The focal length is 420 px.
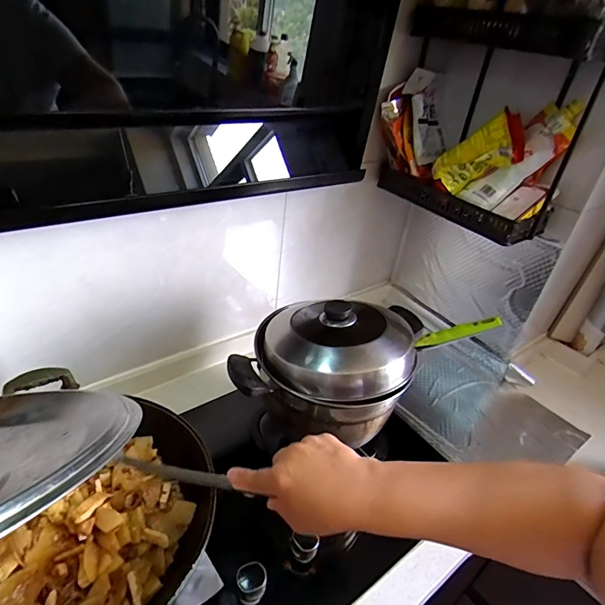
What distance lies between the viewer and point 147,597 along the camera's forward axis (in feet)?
1.551

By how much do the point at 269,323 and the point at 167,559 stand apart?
34.4cm

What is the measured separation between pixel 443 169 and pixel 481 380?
20.16 inches

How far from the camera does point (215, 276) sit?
0.845 metres

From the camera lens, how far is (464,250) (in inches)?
41.01

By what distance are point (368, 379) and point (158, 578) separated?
35.7cm

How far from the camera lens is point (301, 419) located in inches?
24.71

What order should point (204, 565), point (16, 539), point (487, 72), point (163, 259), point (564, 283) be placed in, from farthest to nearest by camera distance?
point (564, 283)
point (487, 72)
point (163, 259)
point (204, 565)
point (16, 539)

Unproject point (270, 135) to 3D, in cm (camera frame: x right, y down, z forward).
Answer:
(-18.0, -94.2, 236.5)

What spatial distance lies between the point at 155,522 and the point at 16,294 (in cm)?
41.5

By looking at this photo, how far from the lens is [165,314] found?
823 mm

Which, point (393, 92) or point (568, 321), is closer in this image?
point (393, 92)

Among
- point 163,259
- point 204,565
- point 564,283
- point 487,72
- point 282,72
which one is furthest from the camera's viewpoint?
point 282,72

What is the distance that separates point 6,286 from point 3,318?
0.053m

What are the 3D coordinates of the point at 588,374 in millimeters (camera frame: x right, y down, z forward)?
(746, 188, 1098)

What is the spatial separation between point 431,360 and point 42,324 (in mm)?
843

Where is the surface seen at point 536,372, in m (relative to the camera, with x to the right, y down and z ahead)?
(0.580, 0.173, 1.041)

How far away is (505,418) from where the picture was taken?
0.919 meters

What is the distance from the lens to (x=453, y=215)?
0.857 m

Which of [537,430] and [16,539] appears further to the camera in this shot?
[537,430]

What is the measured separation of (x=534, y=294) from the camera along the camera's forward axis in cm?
95.2

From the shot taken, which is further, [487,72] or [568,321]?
[568,321]

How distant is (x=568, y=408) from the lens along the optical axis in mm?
968
